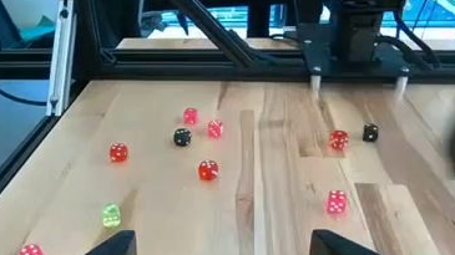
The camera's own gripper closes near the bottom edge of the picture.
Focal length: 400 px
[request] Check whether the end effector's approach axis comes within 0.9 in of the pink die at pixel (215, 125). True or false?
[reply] false
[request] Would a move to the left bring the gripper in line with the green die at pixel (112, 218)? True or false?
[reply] true
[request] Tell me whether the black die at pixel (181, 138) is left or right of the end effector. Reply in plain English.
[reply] The black die at pixel (181, 138) lies to the gripper's left.
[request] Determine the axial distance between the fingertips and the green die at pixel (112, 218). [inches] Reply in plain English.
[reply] Along where the gripper points, the separation between its tips and the green die at pixel (112, 218) is 7.6 in.
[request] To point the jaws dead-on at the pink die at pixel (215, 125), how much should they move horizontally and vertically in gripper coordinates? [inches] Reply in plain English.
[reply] To line the gripper up with the pink die at pixel (215, 125) in its own frame, it should move 0.5 in to the right and 1.8 in down.
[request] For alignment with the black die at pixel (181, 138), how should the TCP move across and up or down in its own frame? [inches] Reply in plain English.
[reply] To center the black die at pixel (181, 138) on the tool axis, the gripper moves 0.8 in to the left and 2.1 in down.
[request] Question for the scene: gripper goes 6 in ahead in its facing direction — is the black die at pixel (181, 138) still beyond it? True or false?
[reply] true
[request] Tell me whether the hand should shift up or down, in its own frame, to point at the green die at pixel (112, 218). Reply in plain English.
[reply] In the gripper's own frame, the vertical direction toward the green die at pixel (112, 218) is down.
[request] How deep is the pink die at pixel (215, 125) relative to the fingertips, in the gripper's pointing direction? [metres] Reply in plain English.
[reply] The along-axis distance from the fingertips to the pink die at pixel (215, 125) works out to 0.321 m.
